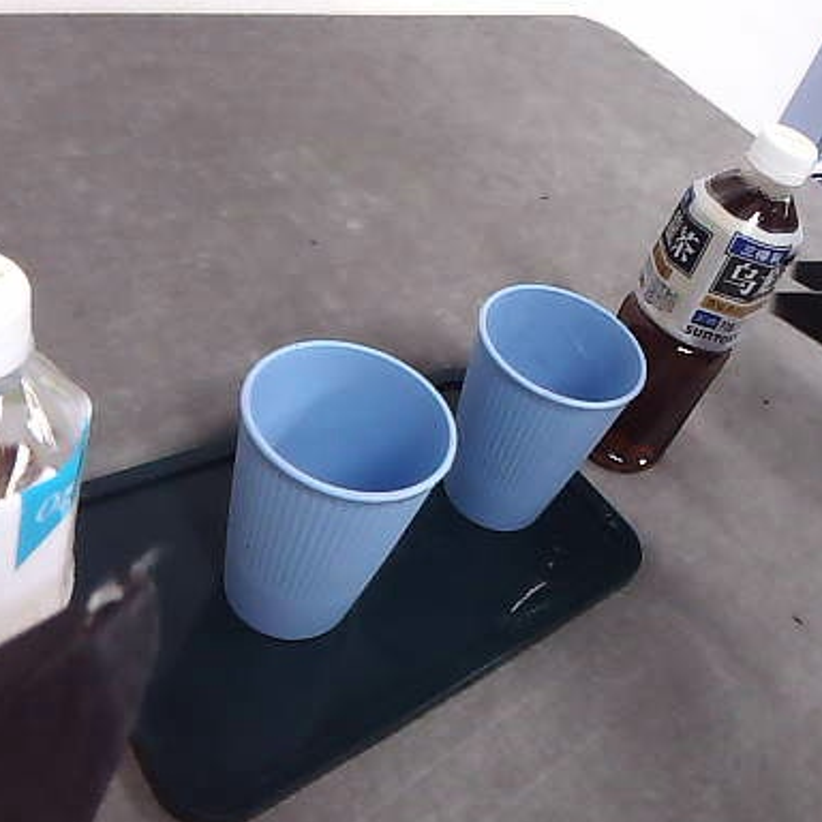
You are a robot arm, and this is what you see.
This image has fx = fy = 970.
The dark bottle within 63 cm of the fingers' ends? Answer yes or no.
Yes.
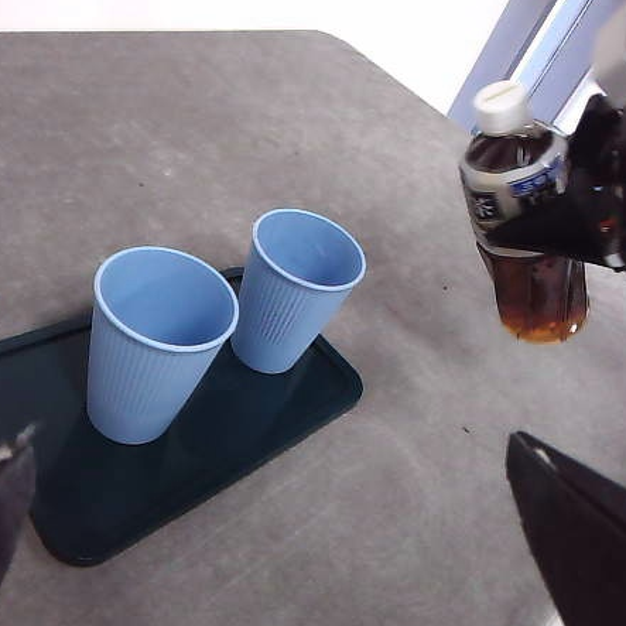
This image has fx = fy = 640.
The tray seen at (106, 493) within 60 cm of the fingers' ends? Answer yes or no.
Yes.
